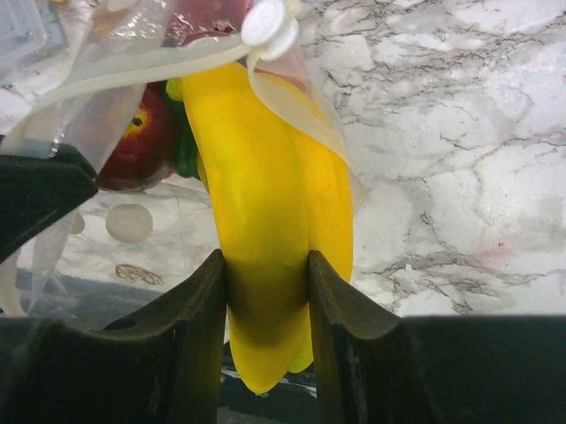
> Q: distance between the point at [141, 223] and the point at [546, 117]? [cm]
Around 39.3 cm, point to point.
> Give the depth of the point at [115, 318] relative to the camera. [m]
0.437 m or so.
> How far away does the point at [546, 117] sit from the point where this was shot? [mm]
Maybe 271 mm.
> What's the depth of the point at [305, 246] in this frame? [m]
The point at [305, 246] sits about 0.134 m away.
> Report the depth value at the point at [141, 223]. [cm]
I'd say 38.5 cm.
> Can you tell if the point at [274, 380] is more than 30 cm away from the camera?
No
